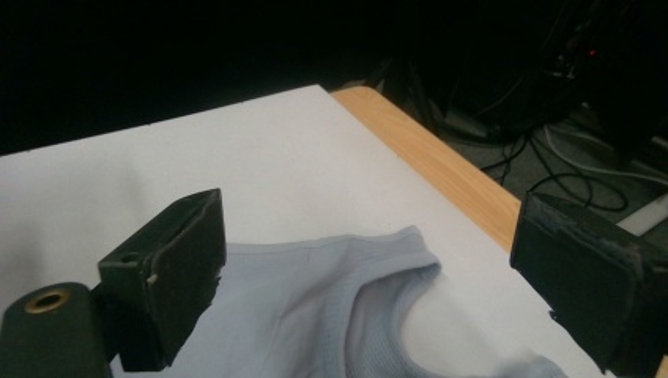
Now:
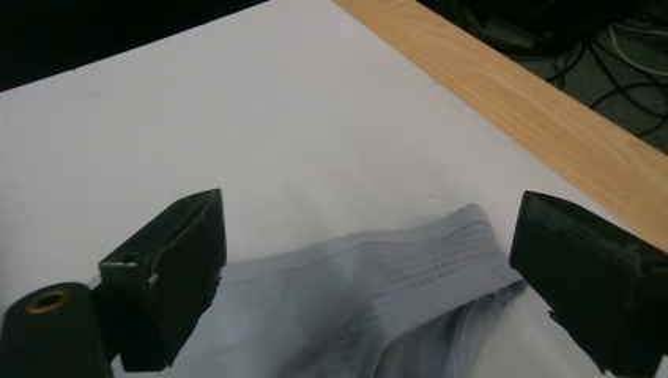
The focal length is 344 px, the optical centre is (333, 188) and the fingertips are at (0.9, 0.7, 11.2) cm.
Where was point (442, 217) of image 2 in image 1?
[394, 232]
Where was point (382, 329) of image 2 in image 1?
[357, 279]
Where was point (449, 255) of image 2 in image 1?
[396, 248]
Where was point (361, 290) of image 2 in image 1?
[347, 262]
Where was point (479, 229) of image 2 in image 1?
[414, 238]
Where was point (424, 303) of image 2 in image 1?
[381, 268]
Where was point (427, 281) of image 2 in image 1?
[384, 259]
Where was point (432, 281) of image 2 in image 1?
[386, 259]
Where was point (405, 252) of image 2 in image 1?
[371, 245]
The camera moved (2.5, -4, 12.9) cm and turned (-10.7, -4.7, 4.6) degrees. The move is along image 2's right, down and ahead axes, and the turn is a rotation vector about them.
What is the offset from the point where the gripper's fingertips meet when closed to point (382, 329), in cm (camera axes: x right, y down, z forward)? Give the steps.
In image 1: (357, 279)
Lens distortion: small
Without the rotation = (357, 279) rotated by (10.7, 4.7, -4.6) degrees = (389, 210)
Shift in y = 210 − 329 = -119 px
Pixels from centre = 210 − 188 = 22 px
Depth = (focal length × move down − pixels from centre × move ahead) / shift = (344 × (-4) − 22 × 12.9) / (-119) = (-1376 − 283.8) / (-119) = -1659.8 / (-119) = 13.9 cm
Right of the camera = (x − centre x) × depth / focal length = (382 − 333) × 13.9 / 344 = 2.0 cm
Down from the camera = (y − centre y) × depth / focal length = (329 − 188) × 13.9 / 344 = 5.7 cm
From the fingertips = (right, down, depth) − fingertips = (2.0, 5.7, 13.9) − (0.9, 0.7, 11.2) = (1.1, 5.0, 2.7) cm
Between the fingers? no
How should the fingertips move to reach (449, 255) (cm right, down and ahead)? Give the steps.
In image 1: (396, 248)
Lens distortion: small
Without the rotation = (396, 248) rotated by (10.7, 4.7, -4.6) degrees = (427, 177)
Shift in y = 177 − 255 = -78 px
Pixels from centre = 177 − 188 = -11 px
Depth = (focal length × move down − pixels from centre × move ahead) / shift = (344 × (-4) − (-11) × 12.9) / (-78) = (-1376 − (-141.9)) / (-78) = -1234.1 / (-78) = 15.8 cm
Right of the camera = (x − centre x) × depth / focal length = (449 − 333) × 15.8 / 344 = 5.3 cm
Down from the camera = (y − centre y) × depth / focal length = (255 − 188) × 15.8 / 344 = 3.1 cm
From the fingertips = (right, down, depth) − fingertips = (5.3, 3.1, 15.8) − (0.9, 0.7, 11.2) = (4.4, 2.4, 4.6) cm
Between the fingers? no
